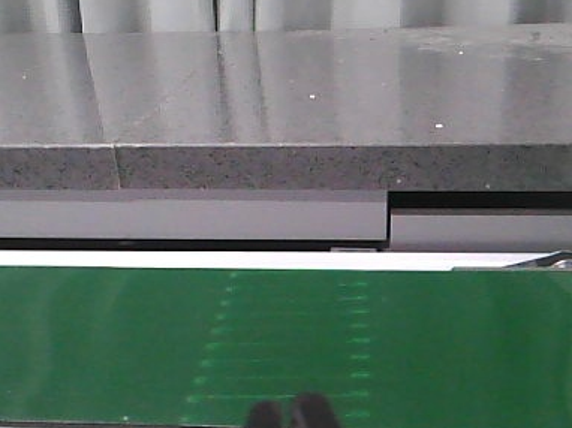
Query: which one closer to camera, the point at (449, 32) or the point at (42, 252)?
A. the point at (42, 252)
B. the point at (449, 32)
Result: A
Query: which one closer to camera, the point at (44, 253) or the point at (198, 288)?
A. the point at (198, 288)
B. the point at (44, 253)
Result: A
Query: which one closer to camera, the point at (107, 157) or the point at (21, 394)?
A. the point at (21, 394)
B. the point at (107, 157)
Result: A
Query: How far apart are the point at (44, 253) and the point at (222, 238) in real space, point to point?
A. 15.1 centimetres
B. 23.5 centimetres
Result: A
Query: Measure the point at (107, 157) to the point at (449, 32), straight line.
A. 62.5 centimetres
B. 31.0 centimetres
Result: A
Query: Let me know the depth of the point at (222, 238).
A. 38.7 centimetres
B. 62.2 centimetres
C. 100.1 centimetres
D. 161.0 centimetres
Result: B
